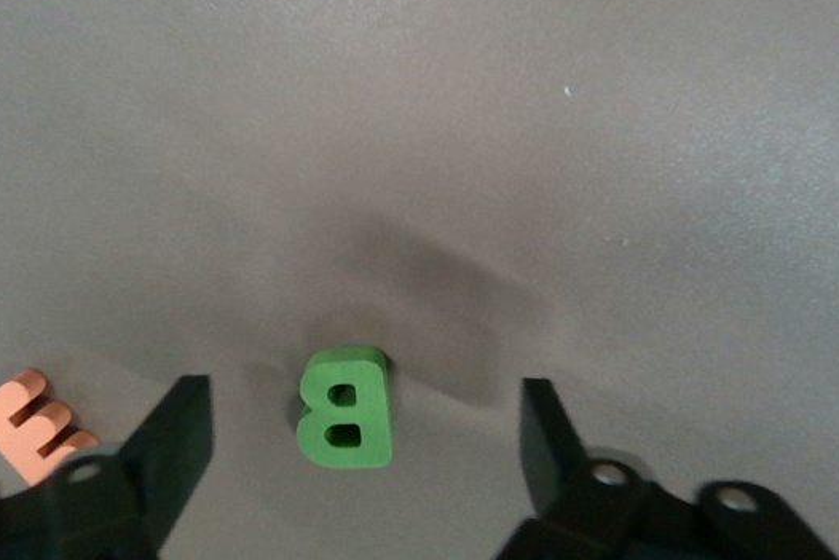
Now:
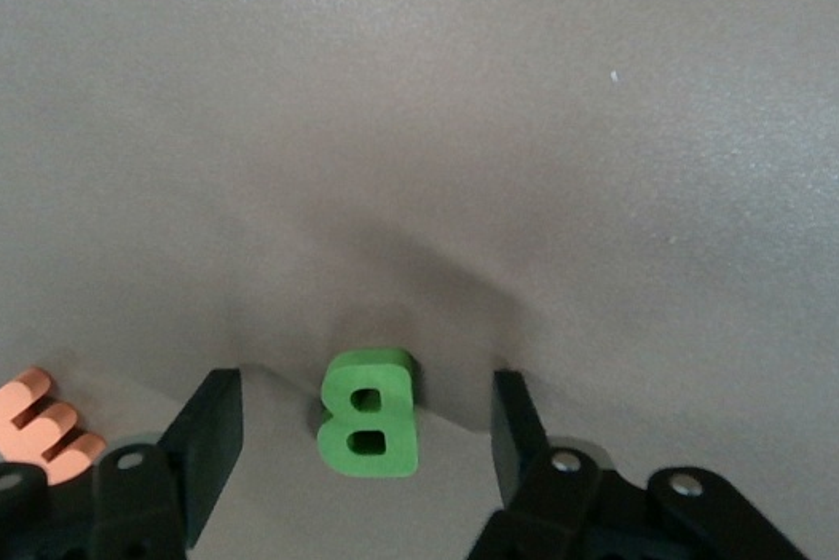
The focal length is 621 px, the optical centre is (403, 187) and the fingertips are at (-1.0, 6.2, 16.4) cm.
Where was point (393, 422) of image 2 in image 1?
[368, 416]
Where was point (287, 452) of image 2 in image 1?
[271, 444]
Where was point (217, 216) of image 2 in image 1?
[203, 223]
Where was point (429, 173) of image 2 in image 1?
[399, 181]
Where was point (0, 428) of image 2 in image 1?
out of view
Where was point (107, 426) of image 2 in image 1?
[99, 424]
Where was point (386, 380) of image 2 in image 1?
[361, 376]
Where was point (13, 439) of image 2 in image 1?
[10, 437]
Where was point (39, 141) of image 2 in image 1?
[35, 155]
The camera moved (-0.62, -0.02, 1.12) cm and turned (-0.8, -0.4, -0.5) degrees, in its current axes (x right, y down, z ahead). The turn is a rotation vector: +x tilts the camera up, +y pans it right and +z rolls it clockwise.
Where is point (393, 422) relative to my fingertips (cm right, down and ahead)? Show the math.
Match in image 1: (368, 416)
Lens distortion: small
With the camera's turn undone = (368, 416) rotated by (0.8, 0.4, 0.5) degrees = (371, 406)
Parallax in x = 371 - 393 = -22 px
Pixels from centre = 371 - 403 = -32 px
Depth = (focal length * move right - pixels from centre * move ahead) / parallax = (621 * (-0.62) - (-32) * 1.12) / (-22) = (-385.02 - (-35.84)) / (-22) = -349.18 / (-22) = 15.9 cm
Right of the camera = (x - centre x) * depth / focal length = (393 - 403) * 15.9 / 621 = -0.3 cm
Down from the camera = (y - centre y) * depth / focal length = (422 - 187) * 15.9 / 621 = 6.0 cm
Offset = (right, down, depth) - fingertips = (-0.3, 6.0, 15.9) - (-1.0, 6.2, 16.4) = (0.7, -0.2, -0.5) cm
Is that point where the fingertips would close? yes
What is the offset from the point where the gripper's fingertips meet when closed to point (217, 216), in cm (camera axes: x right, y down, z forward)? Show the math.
Match in image 1: (203, 223)
Lens distortion: small, but the point shifts too little to triangulate reliably
Depth by eye ≈ 15.1 cm
Right of the camera = (x - centre x) * depth / focal length = (217 - 403) * 15.1 / 621 = -4.5 cm
Down from the camera = (y - centre y) * depth / focal length = (216 - 187) * 15.1 / 621 = 0.7 cm
Offset = (right, down, depth) - fingertips = (-4.5, 0.7, 15.1) - (-1.0, 6.2, 16.4) = (-3.5, -5.5, -1.3) cm
Is that point where the fingertips would close? no
